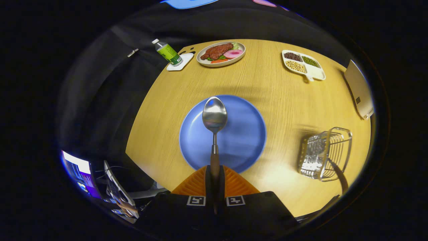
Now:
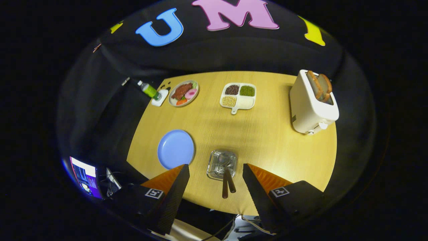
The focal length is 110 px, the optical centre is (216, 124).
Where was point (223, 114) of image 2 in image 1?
[294, 80]
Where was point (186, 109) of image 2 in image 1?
[230, 69]
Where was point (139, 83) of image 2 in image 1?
[155, 41]
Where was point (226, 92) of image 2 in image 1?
[287, 57]
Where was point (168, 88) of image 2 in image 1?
[192, 52]
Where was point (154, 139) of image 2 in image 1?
[171, 116]
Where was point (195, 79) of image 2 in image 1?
[235, 41]
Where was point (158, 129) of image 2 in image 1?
[179, 99]
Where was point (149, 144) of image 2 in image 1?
[161, 126]
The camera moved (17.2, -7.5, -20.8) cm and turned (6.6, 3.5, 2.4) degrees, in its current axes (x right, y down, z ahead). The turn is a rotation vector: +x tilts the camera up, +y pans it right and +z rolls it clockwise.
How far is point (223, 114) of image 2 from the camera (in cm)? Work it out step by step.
Same point in image 1: (294, 80)
Lens distortion: too large to triangulate
Depth by eye ~ 46.7 cm
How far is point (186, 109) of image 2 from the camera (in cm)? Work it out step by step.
Same point in image 1: (230, 69)
Lens distortion: too large to triangulate
Depth by eye ~ 54.3 cm
